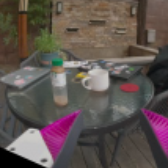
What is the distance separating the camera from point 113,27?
3.498 m

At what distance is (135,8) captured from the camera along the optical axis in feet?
11.156

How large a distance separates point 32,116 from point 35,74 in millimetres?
384

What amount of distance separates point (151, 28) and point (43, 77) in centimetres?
423.9

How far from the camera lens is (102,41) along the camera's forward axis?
357.9 cm

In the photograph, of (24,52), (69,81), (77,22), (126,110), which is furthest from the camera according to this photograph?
(77,22)

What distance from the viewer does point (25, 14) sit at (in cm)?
208.1

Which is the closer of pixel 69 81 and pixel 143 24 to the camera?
pixel 69 81

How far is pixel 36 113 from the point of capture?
17.20 inches

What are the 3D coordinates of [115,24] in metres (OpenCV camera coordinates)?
(0.840, -1.644, 3.476)

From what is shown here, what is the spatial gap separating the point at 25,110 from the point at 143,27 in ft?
13.667

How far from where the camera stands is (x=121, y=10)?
3.344 meters

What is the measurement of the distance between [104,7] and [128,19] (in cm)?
82.6

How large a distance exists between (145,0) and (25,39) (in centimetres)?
351.4

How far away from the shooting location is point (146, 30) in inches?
148.82

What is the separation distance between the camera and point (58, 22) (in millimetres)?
3100

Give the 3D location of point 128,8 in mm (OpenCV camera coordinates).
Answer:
(1214, -2151, 3369)

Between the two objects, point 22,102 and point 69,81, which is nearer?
point 22,102

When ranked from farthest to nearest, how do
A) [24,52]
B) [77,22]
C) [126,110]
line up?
[77,22] → [24,52] → [126,110]

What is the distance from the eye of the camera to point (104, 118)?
41.5 centimetres

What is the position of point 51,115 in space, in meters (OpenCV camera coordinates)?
(-0.110, 0.104, 0.433)

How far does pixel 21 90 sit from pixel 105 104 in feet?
1.289

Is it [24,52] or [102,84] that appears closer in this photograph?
[102,84]
